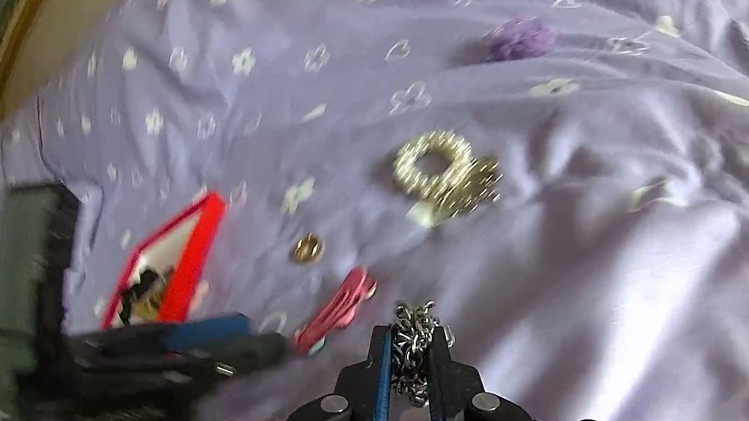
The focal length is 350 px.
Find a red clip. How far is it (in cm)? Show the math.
Position in the image: (358, 286)
Edge pixels: (300, 352), (369, 276)
Size in the image = sqrt((369 - 300)^2 + (352 - 276)^2) = 103 px
True size ≈ 5.9 cm
Depth = focal length * true size / size in the image = 350 * 5.9 / 103 = 20.0 cm
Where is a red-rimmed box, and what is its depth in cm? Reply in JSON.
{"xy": [189, 255], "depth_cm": 31.5}
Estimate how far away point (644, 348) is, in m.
0.10
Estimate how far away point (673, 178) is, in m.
0.15
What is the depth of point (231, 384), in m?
0.19
